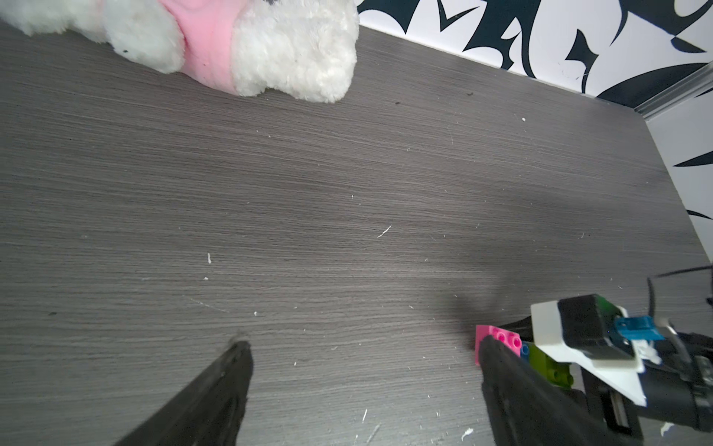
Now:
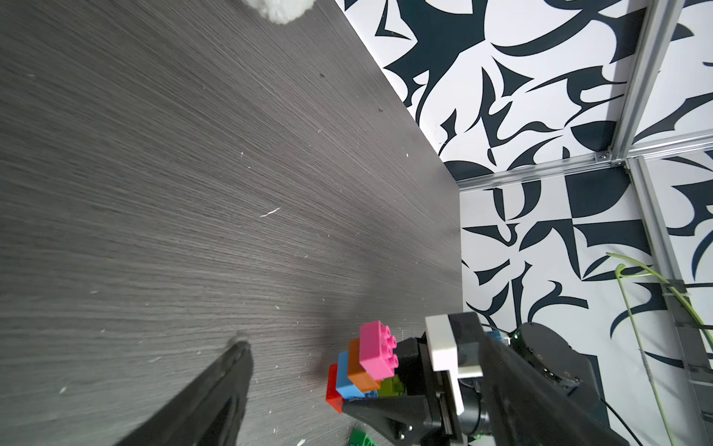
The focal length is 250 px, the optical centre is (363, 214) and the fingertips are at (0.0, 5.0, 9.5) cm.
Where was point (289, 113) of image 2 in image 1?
[379, 149]
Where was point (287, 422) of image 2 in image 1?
[448, 408]
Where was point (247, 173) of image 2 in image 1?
[359, 209]
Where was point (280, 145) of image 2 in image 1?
[378, 177]
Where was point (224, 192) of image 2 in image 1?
[348, 227]
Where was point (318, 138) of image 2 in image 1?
[409, 155]
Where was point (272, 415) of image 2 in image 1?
[431, 399]
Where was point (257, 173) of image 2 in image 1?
[366, 205]
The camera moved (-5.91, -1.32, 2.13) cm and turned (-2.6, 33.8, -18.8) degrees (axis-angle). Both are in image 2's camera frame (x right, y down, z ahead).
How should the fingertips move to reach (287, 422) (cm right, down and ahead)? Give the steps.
Same point in image 1: (448, 408)
Lens distortion: small, but non-square pixels can throw off triangulation
Estimated depth ≈ 23.5 cm
Right of the camera ≈ -7.2 cm
Down from the camera ≈ 18.4 cm
From the fingertips = (right, down, depth) - fingertips = (-7.2, 18.4, 23.5) - (0.0, 5.0, 9.5) = (-7.2, 13.4, 14.0) cm
Is that point where the fingertips would close? no
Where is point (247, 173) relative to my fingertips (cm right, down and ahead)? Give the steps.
Same point in image 1: (359, 209)
Lens distortion: small
With the camera's turn undone = (359, 209) rotated by (2.6, -33.8, 18.8) degrees = (198, 166)
Shift in x = 198 - 247 = -49 px
Pixels from centre = 198 - 363 = -165 px
Depth = (focal length * move right - pixels from centre * move ahead) / shift = (250 * (-5.91) - (-165) * 2.13) / (-49) = (-1477.5 - (-351.45)) / (-49) = -1126.05 / (-49) = 23.0 cm
Right of the camera ≈ -10.7 cm
Down from the camera ≈ -3.6 cm
From the fingertips = (right, down, depth) - fingertips = (-10.7, -3.6, 23.0) - (0.0, 5.0, 9.5) = (-10.7, -8.6, 13.5) cm
Is that point where the fingertips would close? no
